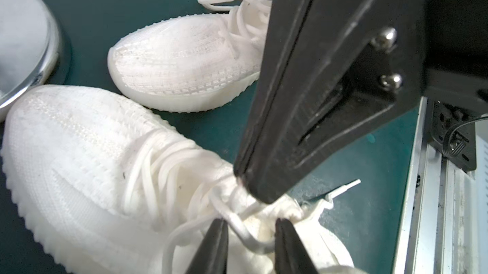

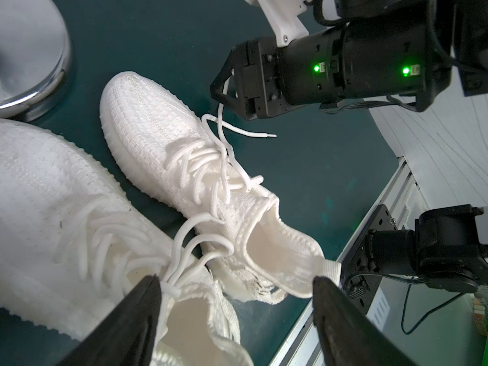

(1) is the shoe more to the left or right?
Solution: Left
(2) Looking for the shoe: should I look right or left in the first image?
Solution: Left
